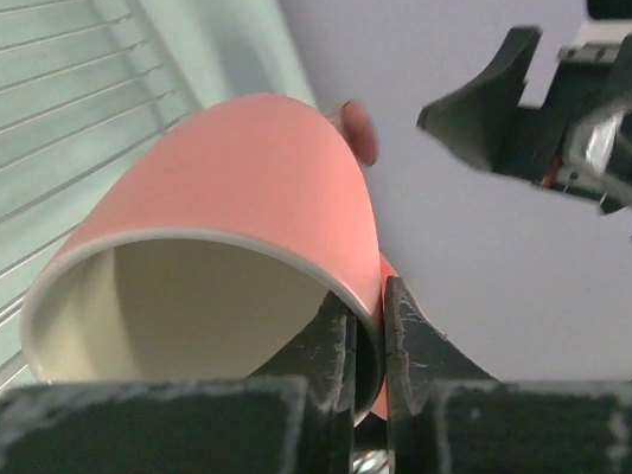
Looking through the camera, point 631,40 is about 27.1 centimetres away.
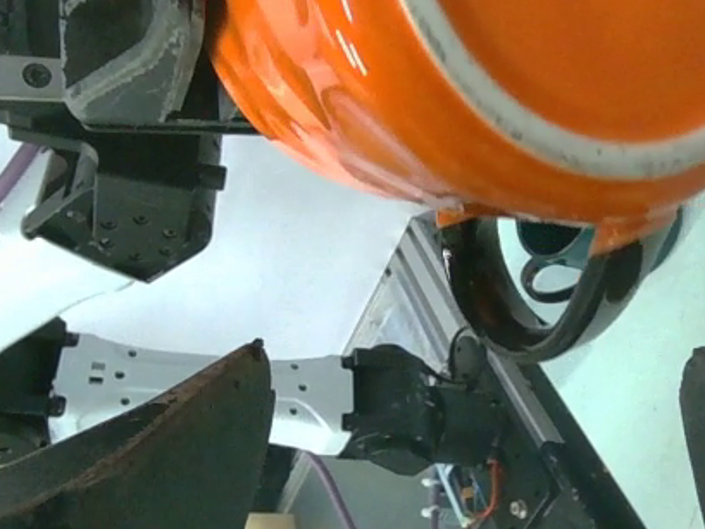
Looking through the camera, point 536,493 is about 55.6 centimetres away.
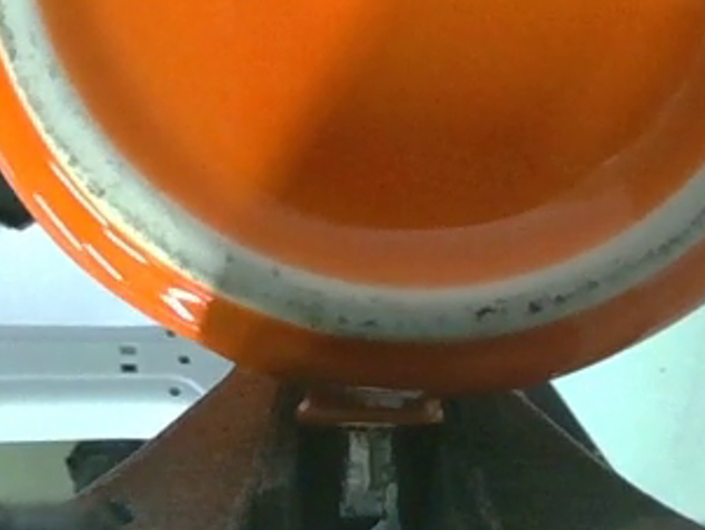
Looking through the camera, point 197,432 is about 9.3 centimetres away.
